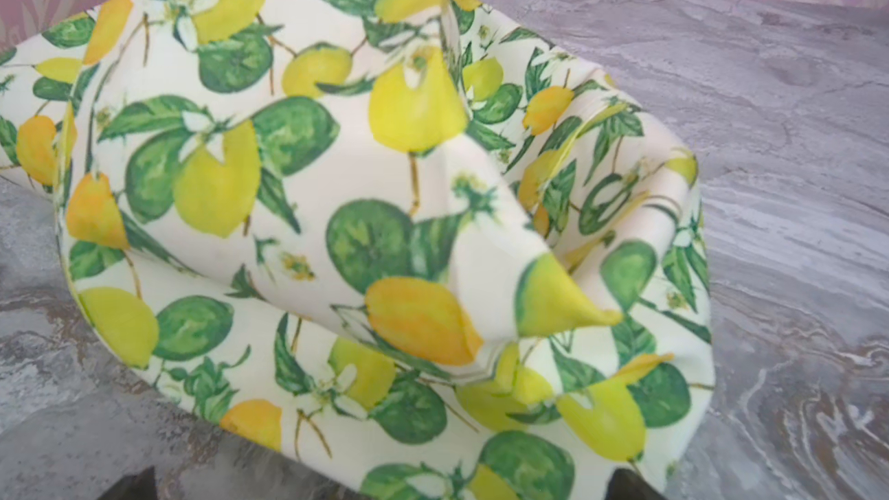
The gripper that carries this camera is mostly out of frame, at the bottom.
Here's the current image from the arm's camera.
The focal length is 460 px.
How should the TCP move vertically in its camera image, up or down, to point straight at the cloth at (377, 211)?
up
